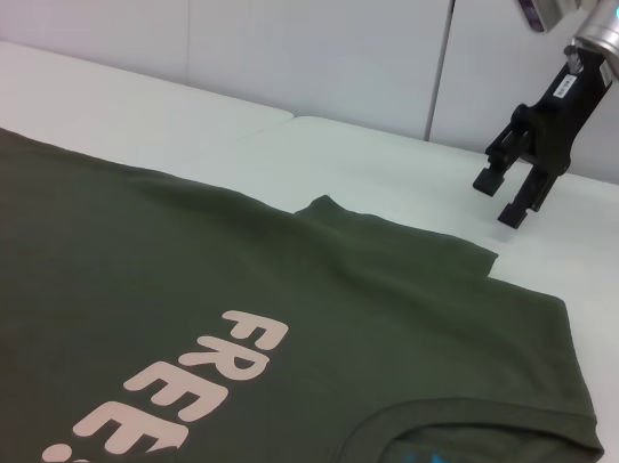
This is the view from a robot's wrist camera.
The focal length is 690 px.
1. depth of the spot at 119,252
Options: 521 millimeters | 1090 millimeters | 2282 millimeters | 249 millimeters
521 millimeters
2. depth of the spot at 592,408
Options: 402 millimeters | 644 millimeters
402 millimeters
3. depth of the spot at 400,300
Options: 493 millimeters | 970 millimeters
493 millimeters
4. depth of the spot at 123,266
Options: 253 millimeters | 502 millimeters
502 millimeters
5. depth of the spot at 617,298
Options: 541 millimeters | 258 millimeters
541 millimeters
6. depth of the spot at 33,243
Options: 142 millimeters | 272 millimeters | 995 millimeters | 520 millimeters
520 millimeters
